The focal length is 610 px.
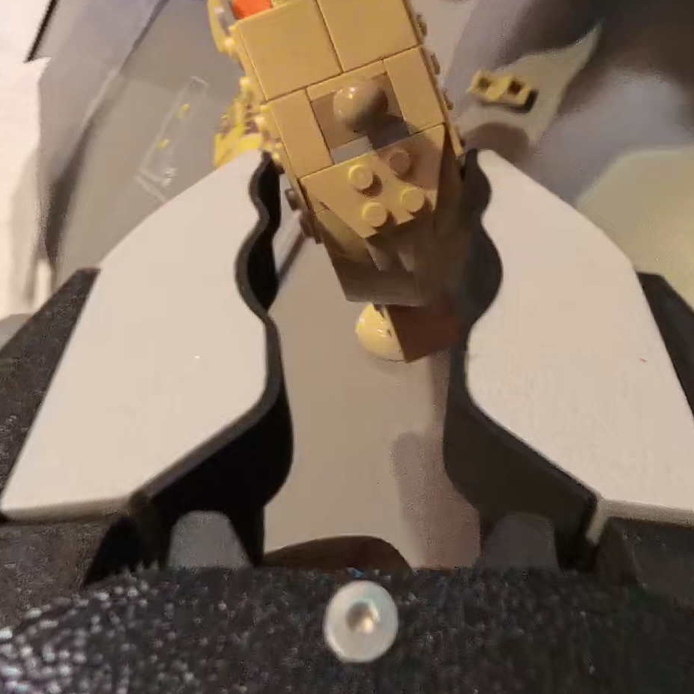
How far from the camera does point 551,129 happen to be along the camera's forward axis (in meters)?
0.176

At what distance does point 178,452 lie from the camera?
0.071 m

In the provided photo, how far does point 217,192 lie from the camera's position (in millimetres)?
107

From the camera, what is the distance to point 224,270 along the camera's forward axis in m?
0.092

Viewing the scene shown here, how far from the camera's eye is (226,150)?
263 mm

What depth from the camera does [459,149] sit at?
120mm

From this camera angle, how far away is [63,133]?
0.345 meters

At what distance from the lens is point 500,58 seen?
18.8 cm
